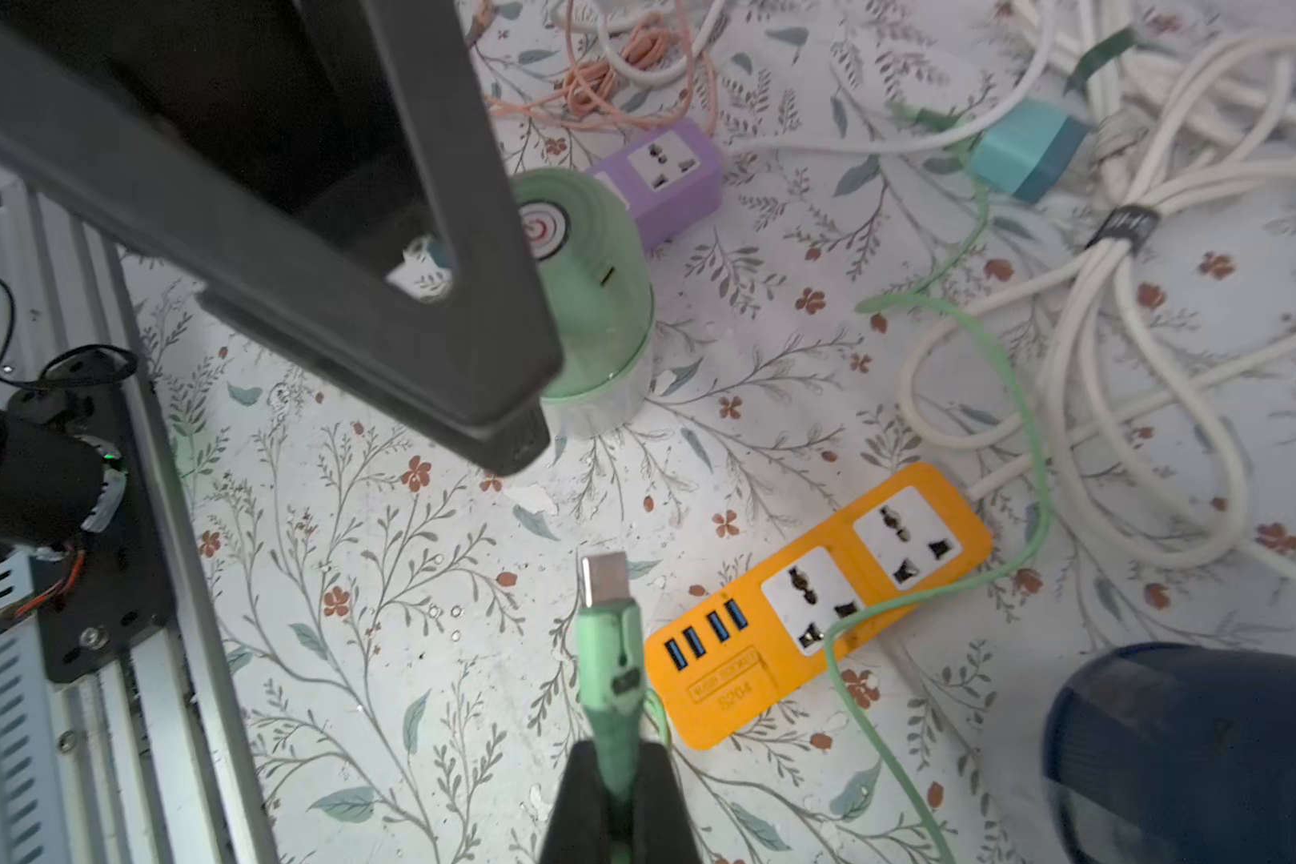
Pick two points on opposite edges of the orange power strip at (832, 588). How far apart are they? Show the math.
True span ≈ 15.9 cm
Opposite edges: (663, 704), (964, 499)
Span in pixels = √((964 - 663)² + (704 - 499)²) = 364 px
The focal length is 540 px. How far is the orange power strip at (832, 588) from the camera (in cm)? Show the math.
Distance = focal length × true span / span in pixels = 540 × 15.9 / 364 = 23.6 cm
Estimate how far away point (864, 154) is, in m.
0.34
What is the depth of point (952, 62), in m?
0.36
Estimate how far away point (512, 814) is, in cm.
25.3
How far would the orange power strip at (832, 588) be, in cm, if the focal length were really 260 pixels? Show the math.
Distance = focal length × true span / span in pixels = 260 × 15.9 / 364 = 11.4 cm
